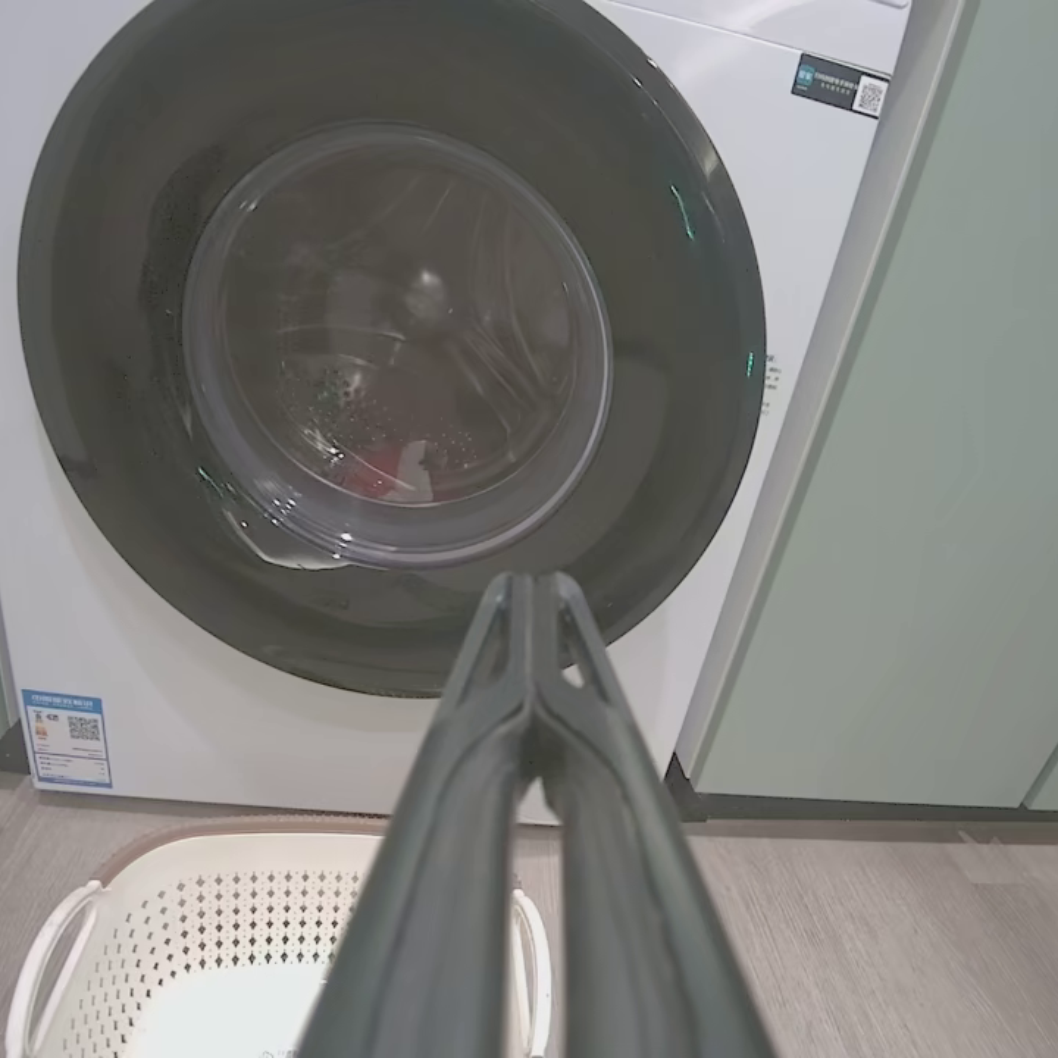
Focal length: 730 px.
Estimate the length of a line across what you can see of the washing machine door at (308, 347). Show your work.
Real span ≈ 49.8 cm
Opposite edges: (25, 347), (763, 347)
Span in the image = 763 − 25 = 738 px
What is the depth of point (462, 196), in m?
0.499
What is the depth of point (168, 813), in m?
0.720
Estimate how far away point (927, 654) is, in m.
0.715
